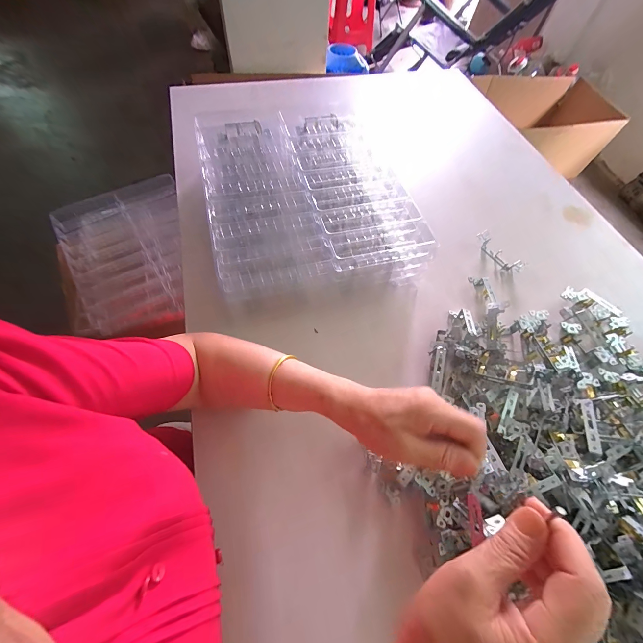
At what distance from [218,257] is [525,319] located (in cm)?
50.1

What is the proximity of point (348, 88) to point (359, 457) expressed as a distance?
107.9cm

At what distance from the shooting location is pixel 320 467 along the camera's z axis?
16.40 inches

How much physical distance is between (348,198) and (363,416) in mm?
409

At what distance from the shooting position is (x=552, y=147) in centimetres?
172.0

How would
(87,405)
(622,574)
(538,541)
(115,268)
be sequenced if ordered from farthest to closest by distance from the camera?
(115,268), (622,574), (87,405), (538,541)

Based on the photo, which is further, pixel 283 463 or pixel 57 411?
pixel 283 463

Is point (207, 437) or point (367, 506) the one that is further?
point (207, 437)

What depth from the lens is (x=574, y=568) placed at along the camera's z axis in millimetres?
175

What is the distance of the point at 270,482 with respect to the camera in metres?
0.418

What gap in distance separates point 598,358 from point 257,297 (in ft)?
1.760

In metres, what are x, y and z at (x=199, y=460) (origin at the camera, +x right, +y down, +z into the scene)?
(-0.170, 0.193, 0.418)

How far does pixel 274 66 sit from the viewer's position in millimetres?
1848

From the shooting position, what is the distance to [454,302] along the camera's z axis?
0.547 metres

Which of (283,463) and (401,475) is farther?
(283,463)

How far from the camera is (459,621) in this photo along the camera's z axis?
0.178 m

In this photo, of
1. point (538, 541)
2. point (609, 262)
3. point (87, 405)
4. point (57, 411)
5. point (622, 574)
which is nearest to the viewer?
point (538, 541)

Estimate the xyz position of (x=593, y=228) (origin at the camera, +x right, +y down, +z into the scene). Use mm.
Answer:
(573, -195, 633)

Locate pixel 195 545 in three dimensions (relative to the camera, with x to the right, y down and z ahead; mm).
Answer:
(-110, 195, 263)

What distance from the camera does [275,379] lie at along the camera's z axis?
1.106 ft

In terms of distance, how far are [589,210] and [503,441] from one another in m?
0.567

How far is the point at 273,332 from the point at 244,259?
12.4 centimetres

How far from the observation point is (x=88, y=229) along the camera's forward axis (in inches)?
32.46
